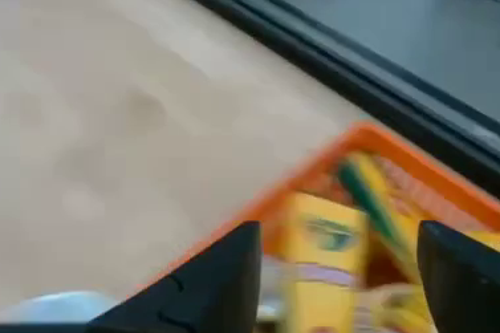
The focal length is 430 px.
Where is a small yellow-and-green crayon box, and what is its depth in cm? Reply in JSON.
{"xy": [326, 226], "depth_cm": 19.0}
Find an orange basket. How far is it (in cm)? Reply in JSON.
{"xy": [456, 202], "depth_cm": 22.1}
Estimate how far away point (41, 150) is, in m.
0.286
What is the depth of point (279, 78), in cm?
35.4
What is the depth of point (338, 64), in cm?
34.7
